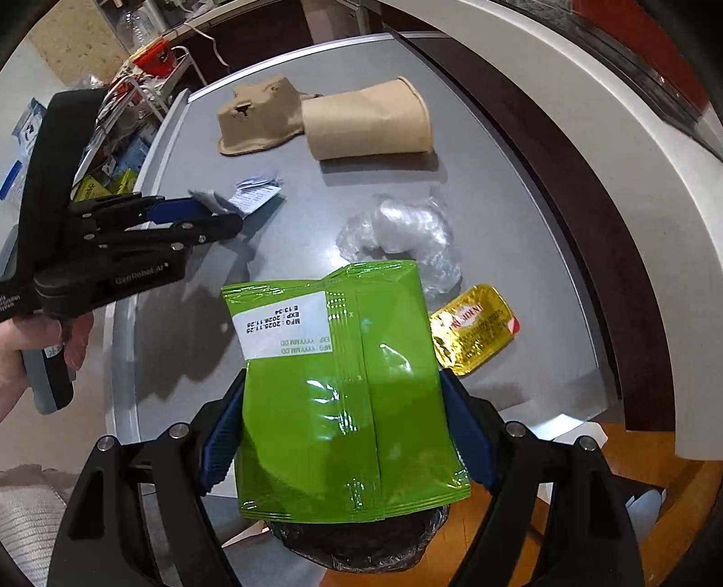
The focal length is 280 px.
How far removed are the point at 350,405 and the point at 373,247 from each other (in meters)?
0.100

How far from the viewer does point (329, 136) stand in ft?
0.559

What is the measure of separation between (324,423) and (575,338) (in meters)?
0.157

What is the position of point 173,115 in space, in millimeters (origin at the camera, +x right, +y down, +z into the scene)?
(-279, -277, 287)

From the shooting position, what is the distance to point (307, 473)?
3.23 inches

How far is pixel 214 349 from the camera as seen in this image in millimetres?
167

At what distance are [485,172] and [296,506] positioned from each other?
0.234 m

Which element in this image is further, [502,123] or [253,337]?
[502,123]

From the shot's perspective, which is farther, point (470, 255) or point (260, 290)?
point (470, 255)

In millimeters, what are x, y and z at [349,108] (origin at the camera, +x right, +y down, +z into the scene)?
(-7, -129, 164)

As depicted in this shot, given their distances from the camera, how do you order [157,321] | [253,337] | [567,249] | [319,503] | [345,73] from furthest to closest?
[345,73] → [157,321] → [567,249] → [253,337] → [319,503]

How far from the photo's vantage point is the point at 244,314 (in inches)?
4.16

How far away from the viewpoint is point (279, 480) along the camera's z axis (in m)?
0.080

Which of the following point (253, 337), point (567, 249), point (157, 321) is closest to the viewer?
point (253, 337)

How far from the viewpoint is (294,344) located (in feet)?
0.328

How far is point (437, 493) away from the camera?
0.082m

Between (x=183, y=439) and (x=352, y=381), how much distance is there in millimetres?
61

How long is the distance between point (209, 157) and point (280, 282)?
0.746 ft

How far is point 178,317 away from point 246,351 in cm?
12.7

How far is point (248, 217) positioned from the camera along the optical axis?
7.88 inches

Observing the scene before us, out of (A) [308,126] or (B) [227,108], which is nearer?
(A) [308,126]

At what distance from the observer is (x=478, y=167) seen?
0.188m

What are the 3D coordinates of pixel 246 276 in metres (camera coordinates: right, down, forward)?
(-0.079, -0.012, 0.182)
